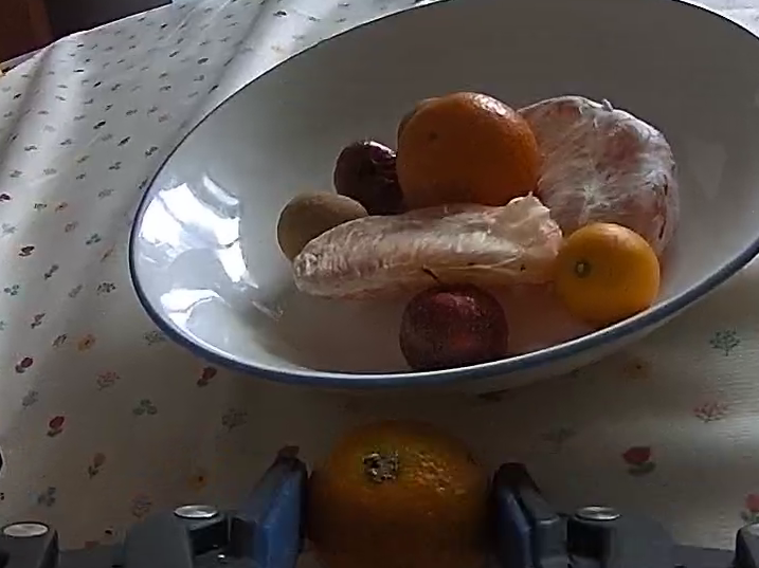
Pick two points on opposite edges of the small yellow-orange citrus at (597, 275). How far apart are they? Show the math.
Actual size ≈ 2.6 cm
Edges: (553, 294), (654, 251)
Size in pixels = √((654 - 553)² + (294 - 251)²) = 110 px
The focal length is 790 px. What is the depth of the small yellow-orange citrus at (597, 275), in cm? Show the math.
Depth = focal length × actual size / size in pixels = 790 × 2.6 / 110 = 18.7 cm
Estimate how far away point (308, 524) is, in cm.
12.8
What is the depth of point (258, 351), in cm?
19.9
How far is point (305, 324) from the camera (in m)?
0.23
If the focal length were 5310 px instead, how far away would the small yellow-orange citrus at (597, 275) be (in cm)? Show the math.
Depth = focal length × actual size / size in pixels = 5310 × 2.6 / 110 = 125.5 cm
